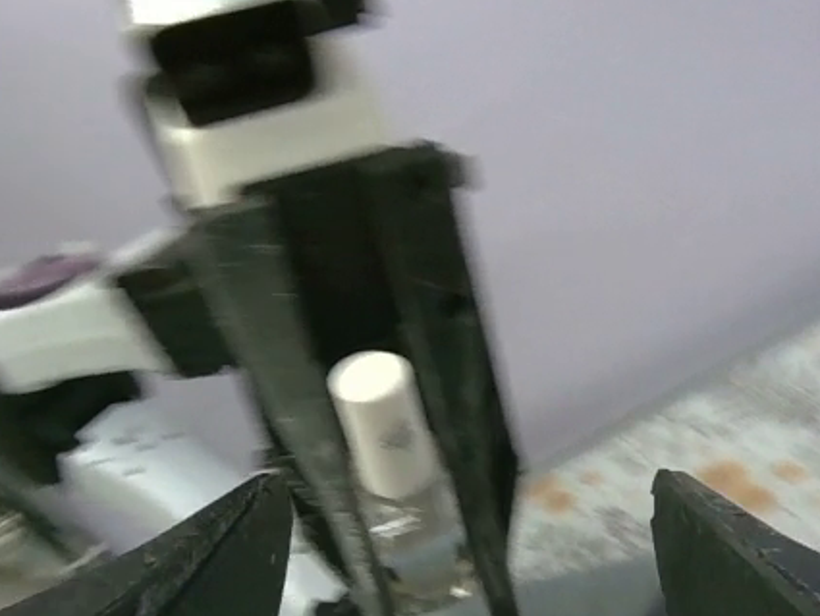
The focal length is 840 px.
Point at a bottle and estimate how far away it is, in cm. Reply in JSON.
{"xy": [411, 506], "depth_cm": 18.9}
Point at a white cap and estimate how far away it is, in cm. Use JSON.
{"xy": [371, 379], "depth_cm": 17.2}
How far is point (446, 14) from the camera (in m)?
0.695
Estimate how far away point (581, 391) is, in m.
0.878
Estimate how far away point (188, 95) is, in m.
0.209
